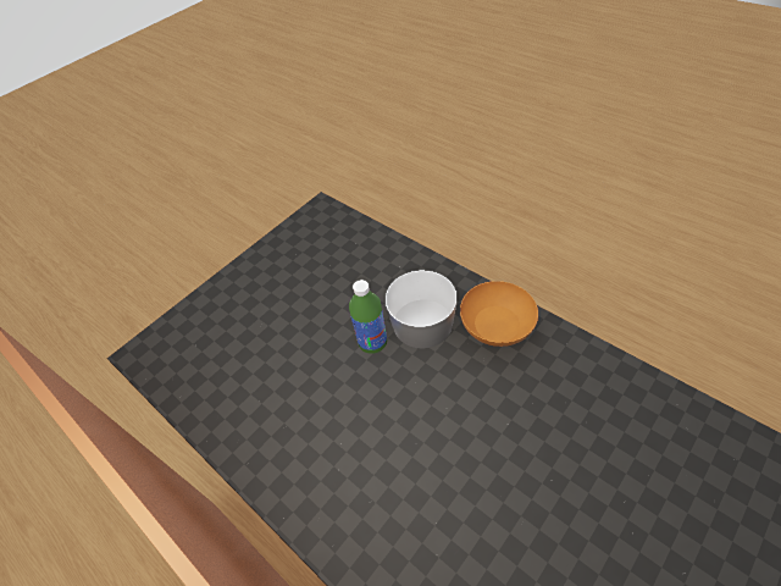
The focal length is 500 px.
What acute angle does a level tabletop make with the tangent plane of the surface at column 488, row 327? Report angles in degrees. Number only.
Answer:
0
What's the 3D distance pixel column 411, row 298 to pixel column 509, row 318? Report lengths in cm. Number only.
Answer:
23.2
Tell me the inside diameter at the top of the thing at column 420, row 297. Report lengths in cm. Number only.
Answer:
15.2
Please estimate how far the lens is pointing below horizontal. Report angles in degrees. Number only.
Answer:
51
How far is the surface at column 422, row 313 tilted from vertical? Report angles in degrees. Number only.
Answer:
90
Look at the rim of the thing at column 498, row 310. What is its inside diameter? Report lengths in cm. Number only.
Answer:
16.5
